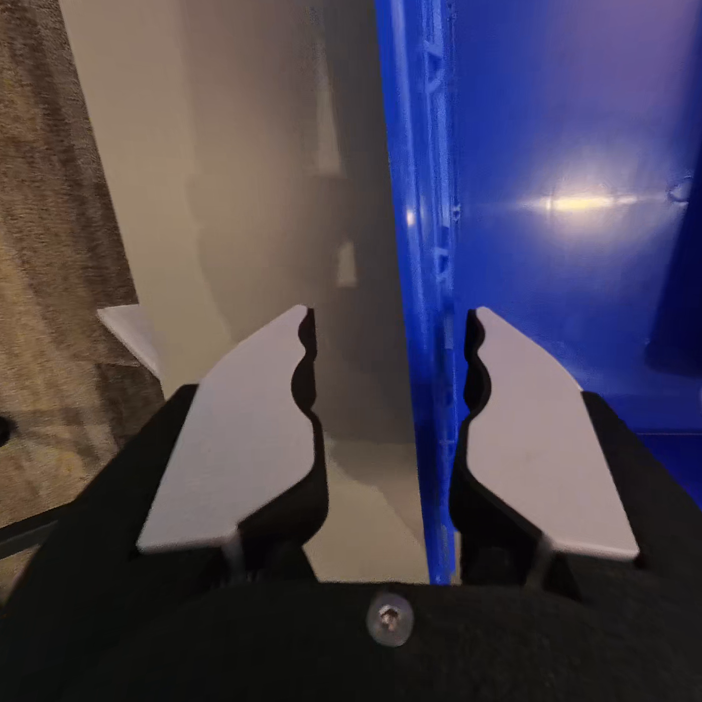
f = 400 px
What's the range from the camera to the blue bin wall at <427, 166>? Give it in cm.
around 9.6 centimetres
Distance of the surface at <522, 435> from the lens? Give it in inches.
around 3.1 inches
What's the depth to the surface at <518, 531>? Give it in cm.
around 6.3 centimetres
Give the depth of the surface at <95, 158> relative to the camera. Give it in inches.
around 37.6 inches
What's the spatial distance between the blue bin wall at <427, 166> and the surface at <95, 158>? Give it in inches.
around 43.4 inches
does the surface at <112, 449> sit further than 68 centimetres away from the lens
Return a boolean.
true
